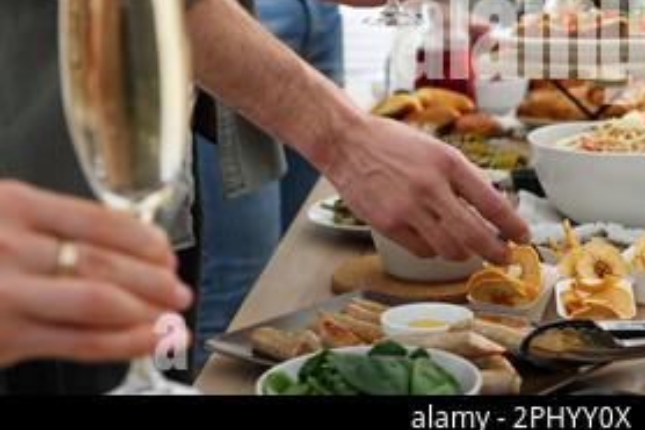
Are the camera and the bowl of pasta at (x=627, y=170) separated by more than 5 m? No.
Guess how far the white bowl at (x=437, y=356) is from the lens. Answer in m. 1.756 m.
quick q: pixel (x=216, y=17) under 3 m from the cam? Yes.
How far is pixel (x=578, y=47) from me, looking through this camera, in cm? 320.7 cm.
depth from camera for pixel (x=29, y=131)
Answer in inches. 92.1 in.
